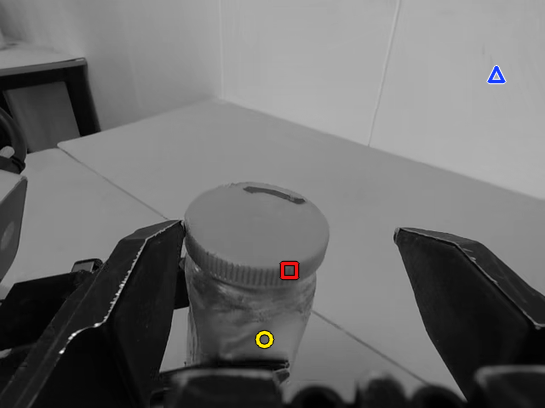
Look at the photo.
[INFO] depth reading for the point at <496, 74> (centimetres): 46.8
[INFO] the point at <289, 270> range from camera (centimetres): 8.3
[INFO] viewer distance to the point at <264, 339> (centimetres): 9.4
